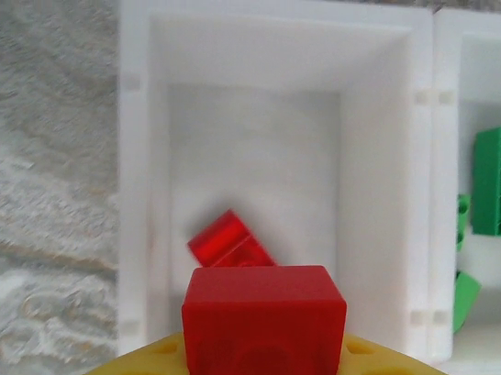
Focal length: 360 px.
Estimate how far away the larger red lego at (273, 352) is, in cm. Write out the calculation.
True size ~ 2.9 cm
Edge pixels: (186, 352), (339, 352)
Apparent size = 339 - 186 = 153 px
Distance = focal length * true size / apparent size = 360 * 2.9 / 153 = 6.8 cm
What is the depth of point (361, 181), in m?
0.18
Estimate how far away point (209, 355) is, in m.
0.07
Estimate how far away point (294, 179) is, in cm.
21.4
